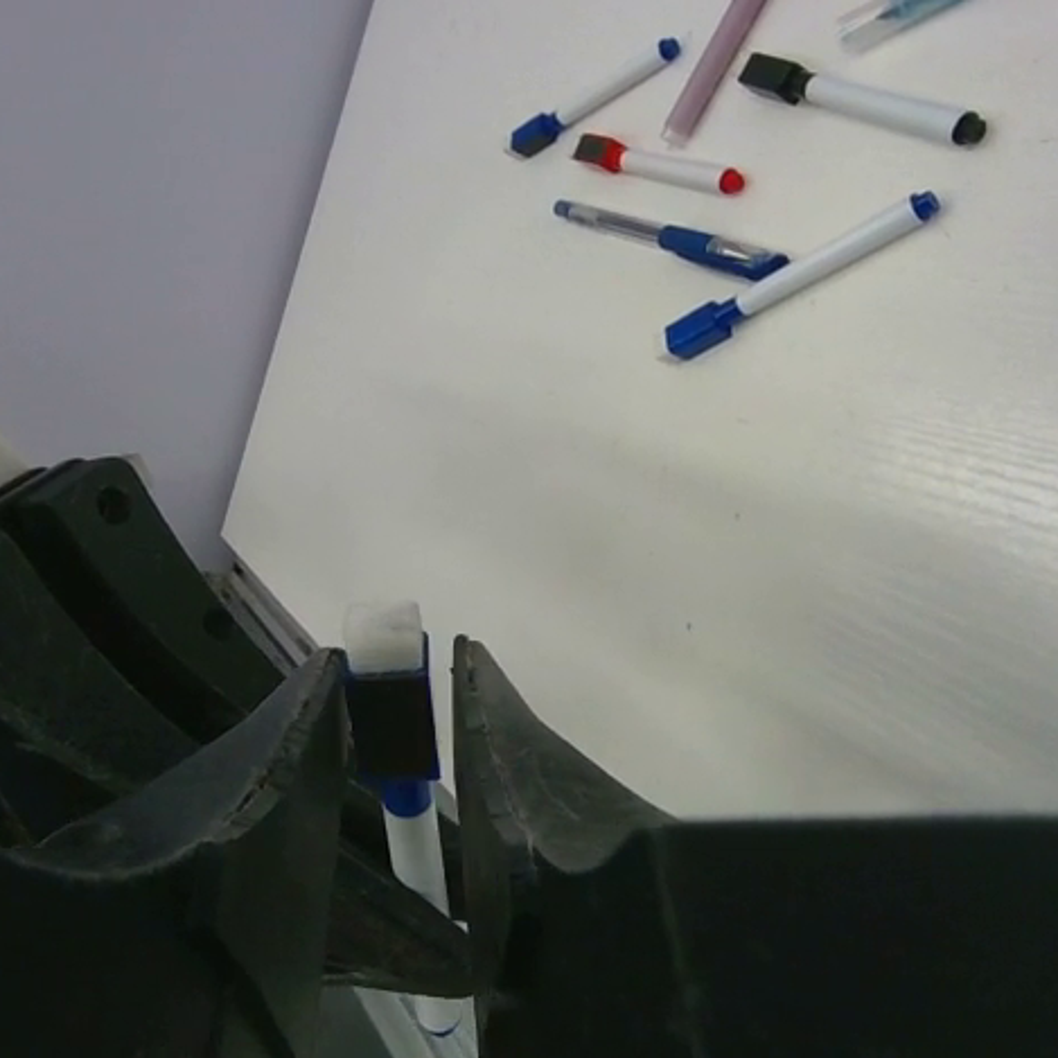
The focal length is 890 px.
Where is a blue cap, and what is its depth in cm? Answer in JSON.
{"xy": [704, 328], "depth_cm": 33.5}
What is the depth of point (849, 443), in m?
0.288
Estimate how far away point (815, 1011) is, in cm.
3.0
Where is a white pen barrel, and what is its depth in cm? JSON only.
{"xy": [880, 107], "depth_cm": 29.2}
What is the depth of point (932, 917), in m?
0.032
